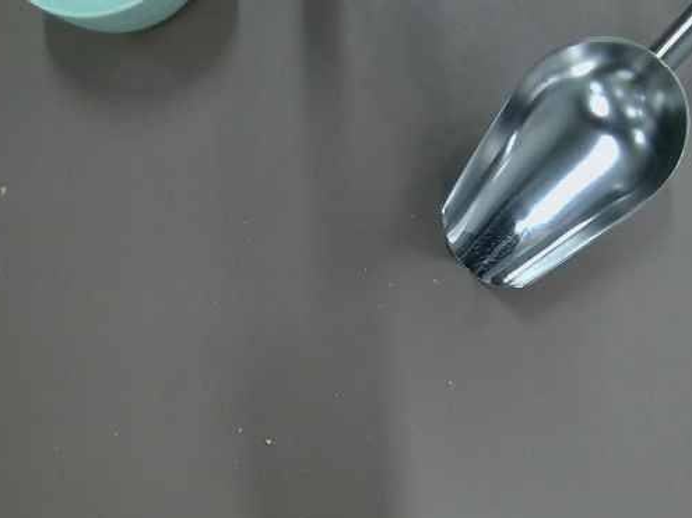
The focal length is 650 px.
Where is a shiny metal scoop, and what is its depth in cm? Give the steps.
Location: (586, 140)
Edges: (535, 66), (658, 189)
Span in pixels = sqrt((658 - 535)^2 + (189 - 66)^2) = 174 px
Real span ≈ 9.6 cm
Depth = focal length * real span / span in pixels = 650 * 9.6 / 174 = 35.9 cm
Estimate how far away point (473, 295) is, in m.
0.392
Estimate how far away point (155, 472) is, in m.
0.409
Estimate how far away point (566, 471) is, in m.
0.380
